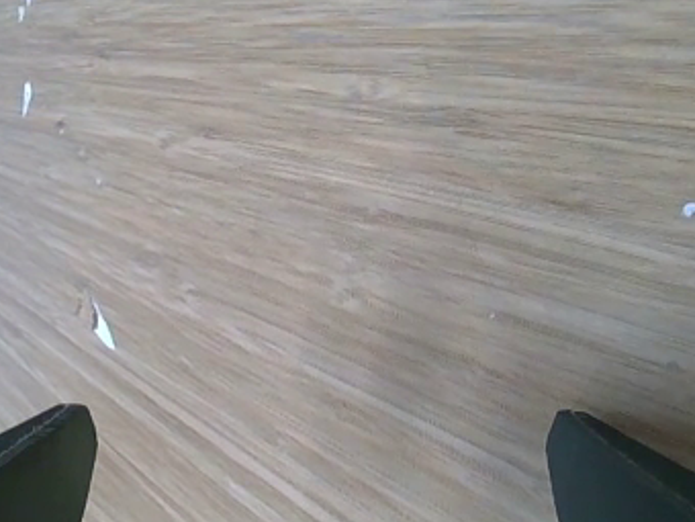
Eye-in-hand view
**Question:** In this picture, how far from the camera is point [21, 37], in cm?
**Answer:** Approximately 38.3 centimetres.

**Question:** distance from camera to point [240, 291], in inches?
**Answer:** Approximately 9.3 inches.

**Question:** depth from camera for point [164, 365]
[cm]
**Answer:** Close to 26.8 centimetres.

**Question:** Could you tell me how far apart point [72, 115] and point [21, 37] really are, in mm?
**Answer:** The distance is about 77 millimetres.

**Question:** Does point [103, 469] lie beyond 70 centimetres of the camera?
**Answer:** No

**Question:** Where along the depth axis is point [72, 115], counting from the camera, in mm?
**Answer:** Maybe 335 millimetres.

